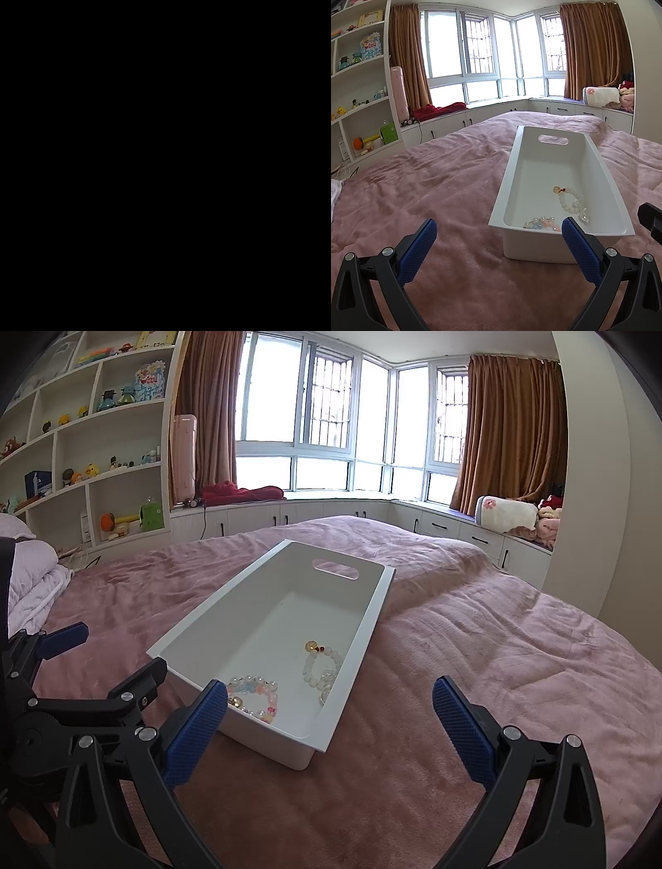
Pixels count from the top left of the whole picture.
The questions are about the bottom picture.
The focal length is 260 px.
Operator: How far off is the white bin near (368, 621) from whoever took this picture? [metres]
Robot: 0.266
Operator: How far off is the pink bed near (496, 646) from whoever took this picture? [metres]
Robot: 0.393
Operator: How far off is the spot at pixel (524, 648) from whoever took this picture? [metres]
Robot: 0.384
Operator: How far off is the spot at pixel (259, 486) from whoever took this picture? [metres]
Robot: 1.968
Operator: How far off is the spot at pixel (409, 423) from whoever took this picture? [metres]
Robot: 2.246
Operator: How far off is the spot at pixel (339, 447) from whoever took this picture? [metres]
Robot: 2.246
